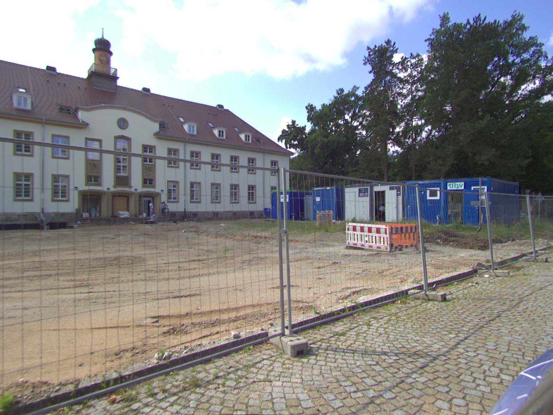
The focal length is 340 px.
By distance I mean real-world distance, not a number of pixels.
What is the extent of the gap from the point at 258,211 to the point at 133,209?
1753 cm

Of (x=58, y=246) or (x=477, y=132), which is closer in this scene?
(x=58, y=246)

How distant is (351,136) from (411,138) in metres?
17.9

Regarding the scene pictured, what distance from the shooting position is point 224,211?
146ft

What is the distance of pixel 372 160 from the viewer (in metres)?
48.8

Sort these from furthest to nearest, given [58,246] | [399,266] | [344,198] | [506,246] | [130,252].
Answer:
[344,198] → [58,246] → [506,246] → [130,252] → [399,266]

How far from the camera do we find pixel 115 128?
35302mm

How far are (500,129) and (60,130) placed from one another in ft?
144

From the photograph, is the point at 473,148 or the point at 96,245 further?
the point at 473,148

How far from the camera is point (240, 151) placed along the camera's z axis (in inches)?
1823

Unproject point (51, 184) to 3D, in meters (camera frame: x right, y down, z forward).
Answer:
(-21.38, -2.06, 31.35)

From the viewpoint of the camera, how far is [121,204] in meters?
36.5

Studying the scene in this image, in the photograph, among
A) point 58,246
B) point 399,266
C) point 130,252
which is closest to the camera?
point 399,266

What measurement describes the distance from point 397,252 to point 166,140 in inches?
1275

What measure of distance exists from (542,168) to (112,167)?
54.9 meters

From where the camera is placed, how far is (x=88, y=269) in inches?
423

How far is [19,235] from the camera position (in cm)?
2209

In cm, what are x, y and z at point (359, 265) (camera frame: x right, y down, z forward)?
(264, 180, 1123)

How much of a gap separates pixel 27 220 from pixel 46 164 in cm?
529

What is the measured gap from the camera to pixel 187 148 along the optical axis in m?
41.0

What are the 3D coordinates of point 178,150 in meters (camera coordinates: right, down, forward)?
(-11.65, -6.59, 40.24)

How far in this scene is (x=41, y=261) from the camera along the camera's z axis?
11800 mm

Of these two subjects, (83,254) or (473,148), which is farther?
(473,148)
